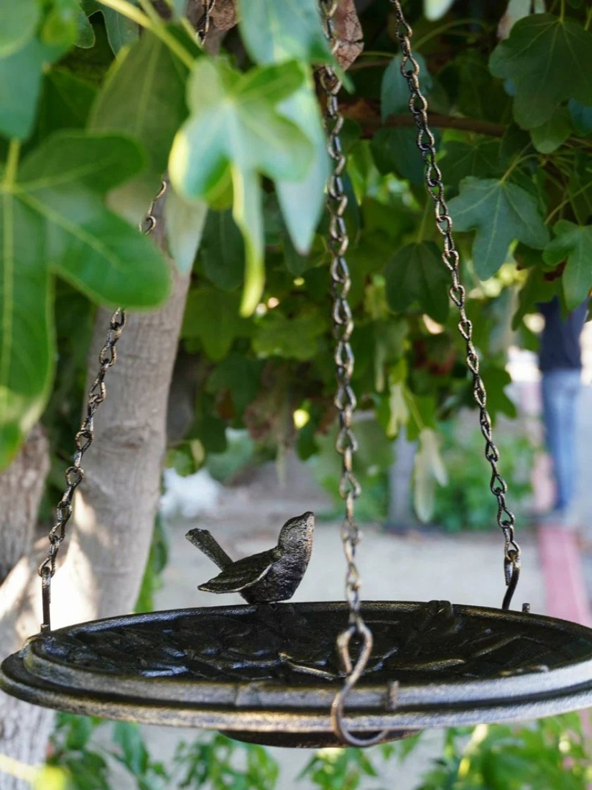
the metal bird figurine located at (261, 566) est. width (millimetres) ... 27
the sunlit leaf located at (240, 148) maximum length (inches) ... 3.2
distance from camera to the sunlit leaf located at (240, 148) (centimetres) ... 52.9
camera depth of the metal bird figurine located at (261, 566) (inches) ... 32.7
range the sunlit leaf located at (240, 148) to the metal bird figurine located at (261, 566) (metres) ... 0.349
